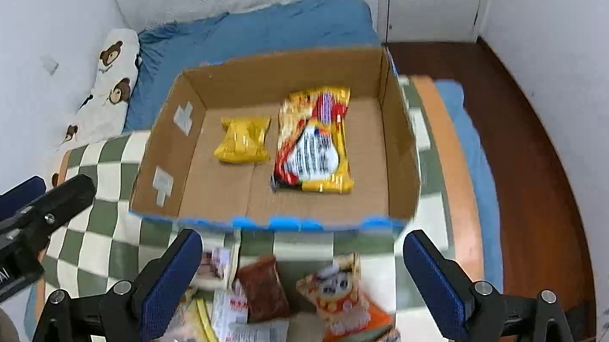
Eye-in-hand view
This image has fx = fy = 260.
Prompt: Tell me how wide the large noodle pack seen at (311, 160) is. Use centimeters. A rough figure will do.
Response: Approximately 9 cm.

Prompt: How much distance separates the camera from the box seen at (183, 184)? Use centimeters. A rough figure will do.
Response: Approximately 40 cm.

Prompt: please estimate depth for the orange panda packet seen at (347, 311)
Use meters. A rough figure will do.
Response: Approximately 0.25 m.

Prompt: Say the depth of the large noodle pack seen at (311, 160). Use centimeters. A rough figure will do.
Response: Approximately 35 cm.

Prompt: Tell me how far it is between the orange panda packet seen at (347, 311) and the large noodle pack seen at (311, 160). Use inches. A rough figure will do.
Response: Approximately 8 in.

